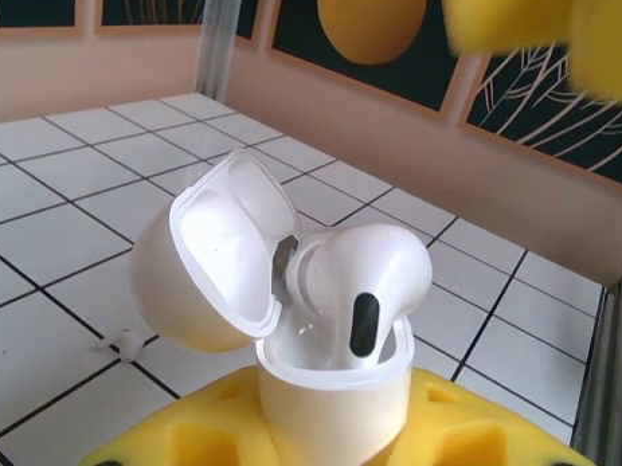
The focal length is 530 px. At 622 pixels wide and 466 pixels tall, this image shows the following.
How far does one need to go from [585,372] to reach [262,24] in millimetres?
697

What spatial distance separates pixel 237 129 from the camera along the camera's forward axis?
0.819m

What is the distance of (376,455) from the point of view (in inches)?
3.04

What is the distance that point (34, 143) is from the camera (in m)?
0.626

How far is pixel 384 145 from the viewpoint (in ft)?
2.728

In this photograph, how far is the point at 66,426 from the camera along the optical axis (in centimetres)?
33.0

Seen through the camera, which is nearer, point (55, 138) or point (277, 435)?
point (277, 435)

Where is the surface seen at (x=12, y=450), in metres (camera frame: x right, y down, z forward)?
(-0.172, 0.125, 0.309)

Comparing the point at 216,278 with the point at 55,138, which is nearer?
the point at 216,278

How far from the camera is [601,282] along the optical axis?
28.82 inches

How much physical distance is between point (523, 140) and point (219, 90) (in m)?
0.525

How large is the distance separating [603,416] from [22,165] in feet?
2.040

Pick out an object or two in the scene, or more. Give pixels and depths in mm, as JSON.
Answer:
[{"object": "white earbud", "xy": [358, 277], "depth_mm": 79}, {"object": "white charging case", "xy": [331, 415], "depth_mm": 73}]

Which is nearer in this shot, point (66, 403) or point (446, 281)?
point (66, 403)

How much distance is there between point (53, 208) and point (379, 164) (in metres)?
0.494

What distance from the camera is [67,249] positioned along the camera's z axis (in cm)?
47.4

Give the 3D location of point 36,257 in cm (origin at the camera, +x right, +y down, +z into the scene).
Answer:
(-23.5, 2.1, 45.5)

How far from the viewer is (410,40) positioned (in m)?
0.761
